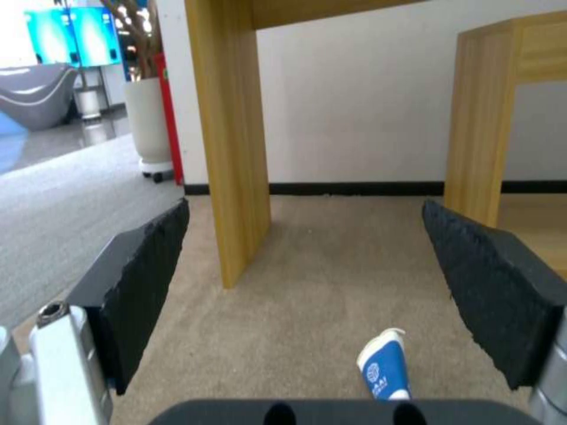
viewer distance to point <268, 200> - 1127 millimeters
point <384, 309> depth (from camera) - 696 millimeters
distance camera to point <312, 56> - 1199 millimeters
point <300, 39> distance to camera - 1195 millimeters
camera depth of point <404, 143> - 1180 millimeters
